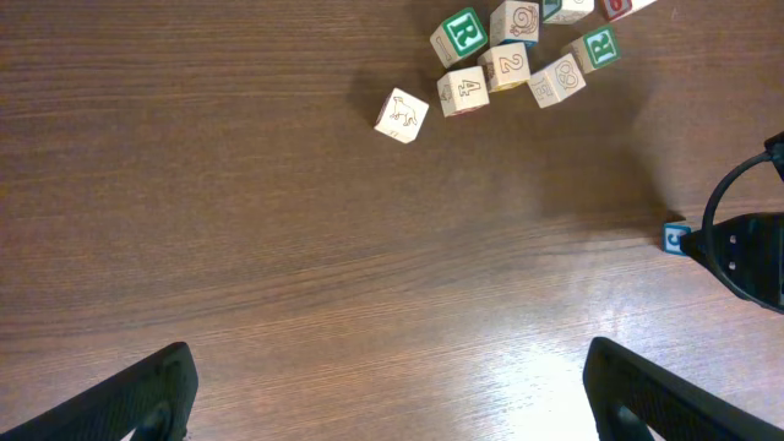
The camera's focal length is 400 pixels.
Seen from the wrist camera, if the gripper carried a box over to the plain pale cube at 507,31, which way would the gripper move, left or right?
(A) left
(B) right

B

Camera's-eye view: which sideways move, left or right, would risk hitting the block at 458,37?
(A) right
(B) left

A

